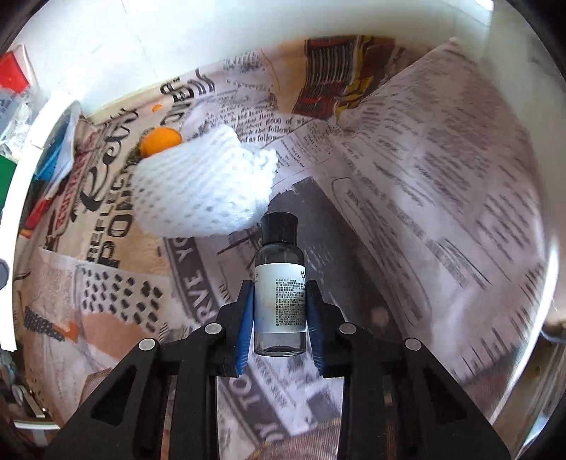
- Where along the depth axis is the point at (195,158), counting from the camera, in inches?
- About 5 in.
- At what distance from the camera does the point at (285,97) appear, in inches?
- That's 9 in.
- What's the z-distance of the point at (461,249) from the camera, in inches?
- Somewhere near 3 in.
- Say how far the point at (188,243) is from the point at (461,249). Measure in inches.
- About 7 in, straight-line.
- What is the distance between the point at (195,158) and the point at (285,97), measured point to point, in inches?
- I get 7 in.
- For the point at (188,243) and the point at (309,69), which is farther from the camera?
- The farther one is the point at (309,69).
